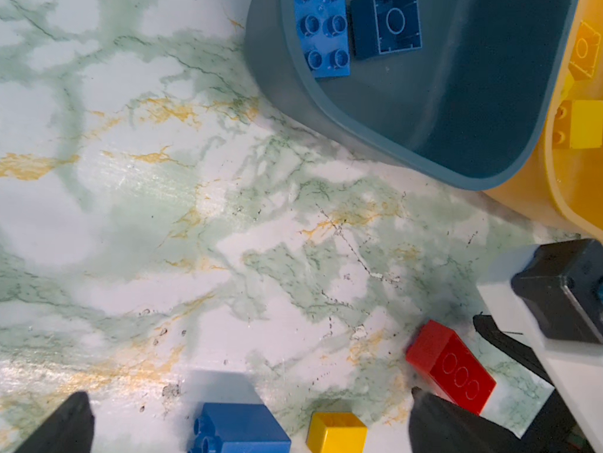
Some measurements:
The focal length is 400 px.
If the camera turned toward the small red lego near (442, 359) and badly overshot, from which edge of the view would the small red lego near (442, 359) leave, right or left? left
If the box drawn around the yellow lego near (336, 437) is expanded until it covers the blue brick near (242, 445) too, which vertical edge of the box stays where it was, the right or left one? right
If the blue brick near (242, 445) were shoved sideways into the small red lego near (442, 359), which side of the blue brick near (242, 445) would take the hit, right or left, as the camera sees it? right
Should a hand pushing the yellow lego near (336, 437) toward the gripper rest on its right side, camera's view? yes
